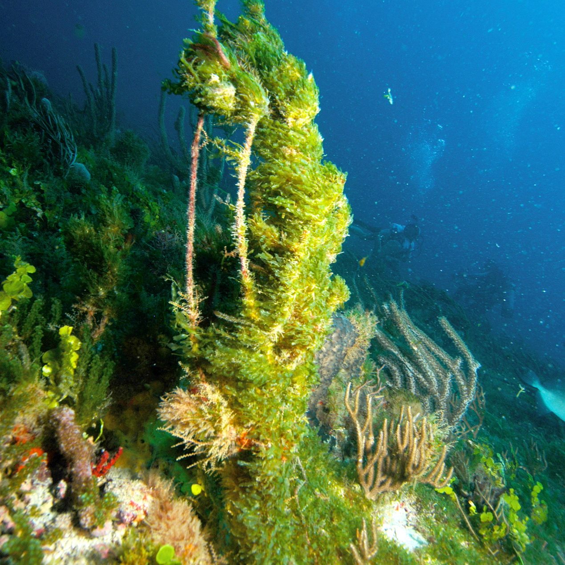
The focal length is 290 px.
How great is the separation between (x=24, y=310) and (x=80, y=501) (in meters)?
1.64

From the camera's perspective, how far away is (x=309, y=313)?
2238 mm

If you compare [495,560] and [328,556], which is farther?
[495,560]

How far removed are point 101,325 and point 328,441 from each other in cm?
286

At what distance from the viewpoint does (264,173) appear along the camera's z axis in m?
2.21

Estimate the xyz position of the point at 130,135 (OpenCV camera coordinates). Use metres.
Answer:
(-5.17, -4.99, 9.73)

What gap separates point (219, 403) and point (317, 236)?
1477 millimetres

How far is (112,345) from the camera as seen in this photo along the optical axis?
3.07m

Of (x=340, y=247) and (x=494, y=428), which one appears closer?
(x=340, y=247)

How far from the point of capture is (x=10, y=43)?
64625mm

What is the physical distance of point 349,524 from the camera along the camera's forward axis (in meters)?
2.78

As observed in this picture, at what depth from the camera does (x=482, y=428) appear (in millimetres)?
7113

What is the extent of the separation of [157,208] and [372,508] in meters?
5.70

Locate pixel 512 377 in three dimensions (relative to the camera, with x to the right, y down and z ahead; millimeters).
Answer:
(9039, 3754, 11273)

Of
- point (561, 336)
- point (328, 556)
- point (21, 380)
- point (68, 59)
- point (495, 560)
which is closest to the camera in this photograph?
point (21, 380)

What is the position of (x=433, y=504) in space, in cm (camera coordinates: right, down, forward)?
(186, 274, 354)

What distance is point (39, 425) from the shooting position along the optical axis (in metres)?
2.04

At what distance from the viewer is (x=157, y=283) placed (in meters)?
4.24

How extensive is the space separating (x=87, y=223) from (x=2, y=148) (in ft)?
13.0

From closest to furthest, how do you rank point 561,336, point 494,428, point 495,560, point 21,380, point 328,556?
point 21,380
point 328,556
point 495,560
point 494,428
point 561,336

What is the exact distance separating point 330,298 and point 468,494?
382 centimetres

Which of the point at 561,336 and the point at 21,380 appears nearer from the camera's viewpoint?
the point at 21,380

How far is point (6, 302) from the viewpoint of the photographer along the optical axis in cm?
214
